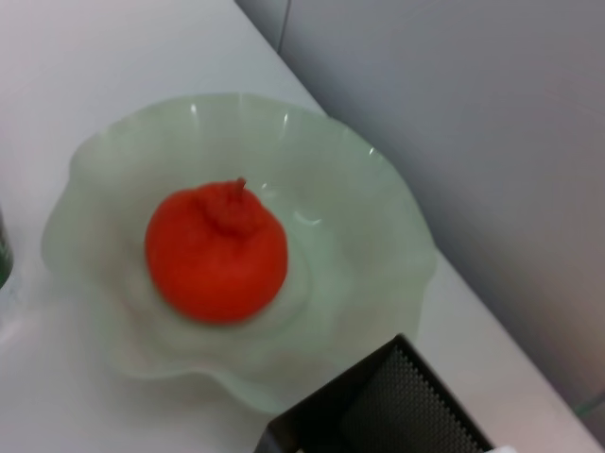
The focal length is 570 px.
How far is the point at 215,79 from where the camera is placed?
0.476 m

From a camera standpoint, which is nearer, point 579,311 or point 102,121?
point 579,311

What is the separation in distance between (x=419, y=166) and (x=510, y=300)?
0.393 ft

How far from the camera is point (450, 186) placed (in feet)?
1.387

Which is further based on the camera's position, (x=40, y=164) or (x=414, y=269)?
(x=40, y=164)

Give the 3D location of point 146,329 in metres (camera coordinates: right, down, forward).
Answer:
(-0.093, 0.059, 0.330)

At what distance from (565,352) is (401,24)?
254 mm

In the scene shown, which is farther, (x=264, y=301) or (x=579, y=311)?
(x=579, y=311)

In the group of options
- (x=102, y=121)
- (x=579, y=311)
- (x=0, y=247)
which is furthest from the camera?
(x=102, y=121)

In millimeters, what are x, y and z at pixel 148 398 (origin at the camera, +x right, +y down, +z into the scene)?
(-86, 92, 309)

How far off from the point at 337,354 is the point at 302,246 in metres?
0.087

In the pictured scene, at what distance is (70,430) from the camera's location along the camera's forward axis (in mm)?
290

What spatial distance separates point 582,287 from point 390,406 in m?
0.174

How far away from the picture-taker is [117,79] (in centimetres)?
45.0

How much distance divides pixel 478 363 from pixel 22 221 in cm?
30.1

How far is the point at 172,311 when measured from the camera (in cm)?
33.6

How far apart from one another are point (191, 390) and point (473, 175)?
23.5 centimetres

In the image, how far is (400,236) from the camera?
35.8cm

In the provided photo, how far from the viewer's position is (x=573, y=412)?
1.335 ft

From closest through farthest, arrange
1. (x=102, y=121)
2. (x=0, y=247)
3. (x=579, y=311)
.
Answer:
(x=0, y=247) < (x=579, y=311) < (x=102, y=121)

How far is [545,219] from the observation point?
1.197 ft

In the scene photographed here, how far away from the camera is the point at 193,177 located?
38.5 centimetres

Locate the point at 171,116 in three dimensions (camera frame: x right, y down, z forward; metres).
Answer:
(-0.087, -0.071, 0.366)
